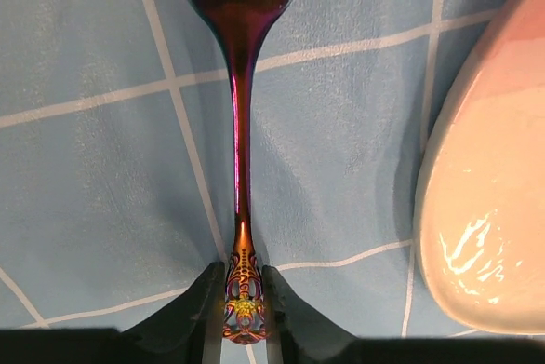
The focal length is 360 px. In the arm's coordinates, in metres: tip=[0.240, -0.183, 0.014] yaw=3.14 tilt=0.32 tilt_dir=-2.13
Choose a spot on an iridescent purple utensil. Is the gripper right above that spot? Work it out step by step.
Iridescent purple utensil: at (240, 23)
Going straight down, the gripper lands at: (244, 273)
Error right in the image ≈ -0.003 m
Error up in the image ≈ 0.091 m
Image right, in the arm's axes = (cos(yaw), sin(yaw)) = (cos(3.14), sin(3.14)) = (-1.000, 0.002)
Image up, in the arm's axes = (-sin(yaw), cos(yaw)) = (-0.002, -1.000)
Move = error right × image right + error up × image up = -0.003 × (-1.000, 0.002) + 0.091 × (-0.002, -1.000) = (0.003, -0.091) m
Target = tip + move = (0.240, -0.183) + (0.003, -0.091) = (0.243, -0.274) m
Length of the move = √(0.003² + (-0.091)²) = 0.091 m
Lined up (within 0.02 m)? 0.091 ≥ 0.02, so no
